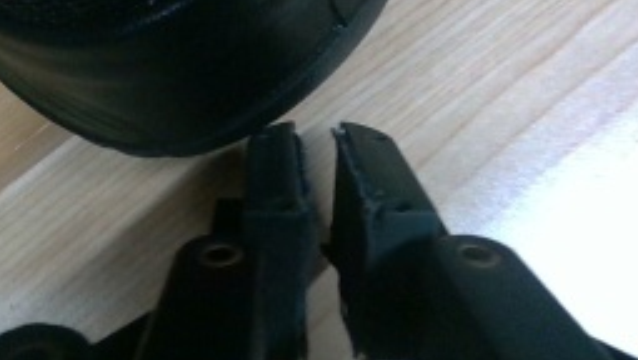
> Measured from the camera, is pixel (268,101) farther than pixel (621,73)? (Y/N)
N
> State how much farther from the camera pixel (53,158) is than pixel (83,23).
Around 0.048 m deeper.
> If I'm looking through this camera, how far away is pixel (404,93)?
Depth: 0.121 m.
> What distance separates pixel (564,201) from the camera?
About 0.118 m.
